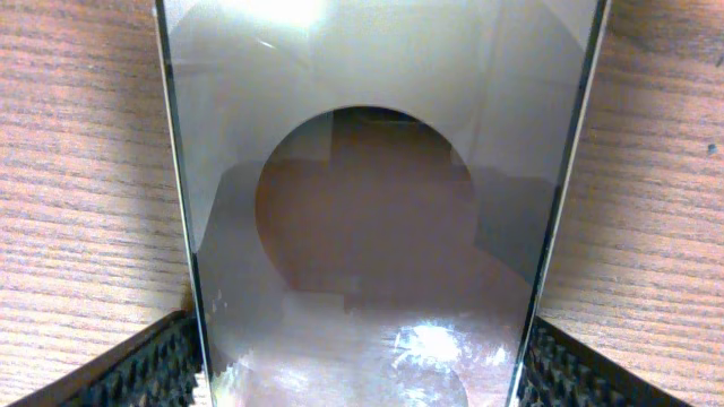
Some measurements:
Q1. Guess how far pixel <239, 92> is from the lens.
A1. 68 millimetres.

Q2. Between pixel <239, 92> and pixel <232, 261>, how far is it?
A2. 37 millimetres.

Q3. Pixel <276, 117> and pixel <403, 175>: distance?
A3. 27 millimetres.

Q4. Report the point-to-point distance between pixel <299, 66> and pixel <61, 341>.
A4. 101 millimetres.

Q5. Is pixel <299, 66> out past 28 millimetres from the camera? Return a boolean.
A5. True

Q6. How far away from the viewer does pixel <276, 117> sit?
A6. 70 millimetres.

